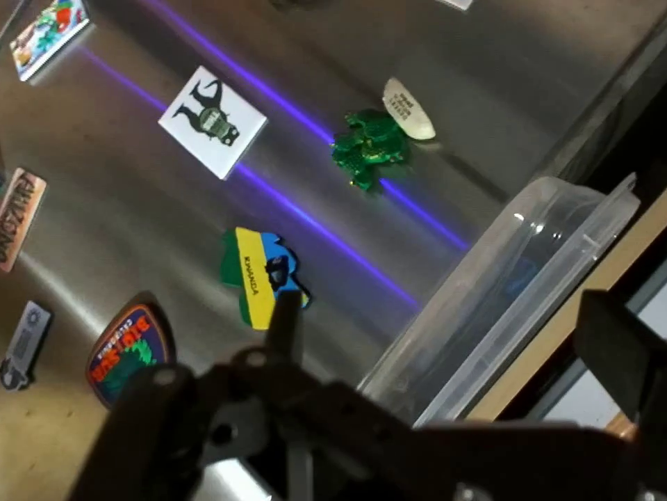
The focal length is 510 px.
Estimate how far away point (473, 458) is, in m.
0.080
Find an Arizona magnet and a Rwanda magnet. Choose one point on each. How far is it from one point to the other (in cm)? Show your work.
Arizona magnet: pixel (214, 122), depth: about 36.2 cm
Rwanda magnet: pixel (257, 261), depth: about 33.1 cm
Offset in the image plane: about 10.4 cm
Depth offset = 36.2 - 33.1 = 3.1 cm
Total distance = sqrt(offset in the image plane^2 + depth offset^2) = sqrt(10.4^2 + 3.1^2) = 10.9 cm
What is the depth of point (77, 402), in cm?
38.6
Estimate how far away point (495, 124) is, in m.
0.295
